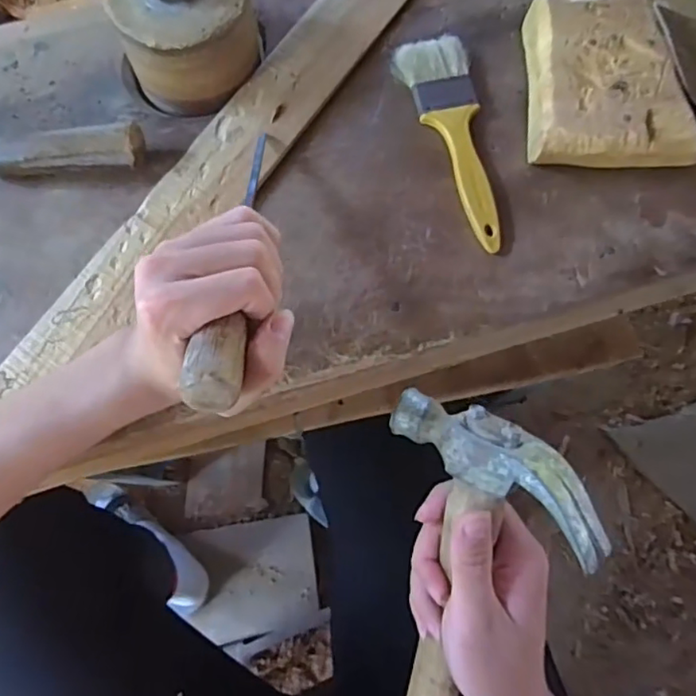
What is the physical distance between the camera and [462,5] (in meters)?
0.462

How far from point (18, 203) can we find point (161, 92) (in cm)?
13.6

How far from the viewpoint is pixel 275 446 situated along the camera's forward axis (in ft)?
3.615

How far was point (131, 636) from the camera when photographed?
22.29 inches

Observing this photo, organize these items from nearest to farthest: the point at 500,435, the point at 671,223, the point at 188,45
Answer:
the point at 500,435 < the point at 188,45 < the point at 671,223

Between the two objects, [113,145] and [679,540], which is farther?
[679,540]

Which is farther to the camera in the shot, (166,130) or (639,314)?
(639,314)

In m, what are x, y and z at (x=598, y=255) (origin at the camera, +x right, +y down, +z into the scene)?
(0.173, -0.067, 0.413)

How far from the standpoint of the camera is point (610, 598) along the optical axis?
1.044 metres

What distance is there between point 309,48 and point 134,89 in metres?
0.146

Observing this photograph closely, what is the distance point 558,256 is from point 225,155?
25.1 centimetres

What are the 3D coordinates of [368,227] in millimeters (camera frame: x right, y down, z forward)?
(13, -89, 411)

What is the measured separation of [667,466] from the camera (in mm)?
1109

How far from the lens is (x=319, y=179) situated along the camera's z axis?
418 mm

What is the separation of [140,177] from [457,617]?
357mm

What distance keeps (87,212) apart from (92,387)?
15.8cm

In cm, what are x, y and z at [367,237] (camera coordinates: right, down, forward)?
(1.3, -8.1, 41.0)

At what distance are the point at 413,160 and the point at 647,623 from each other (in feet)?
3.116

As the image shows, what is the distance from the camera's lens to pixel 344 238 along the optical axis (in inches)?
16.09

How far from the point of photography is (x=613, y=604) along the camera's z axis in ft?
3.414

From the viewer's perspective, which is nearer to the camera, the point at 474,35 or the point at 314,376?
the point at 314,376

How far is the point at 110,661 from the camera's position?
54.3 centimetres

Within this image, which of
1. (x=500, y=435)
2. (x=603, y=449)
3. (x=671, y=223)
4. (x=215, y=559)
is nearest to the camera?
(x=500, y=435)
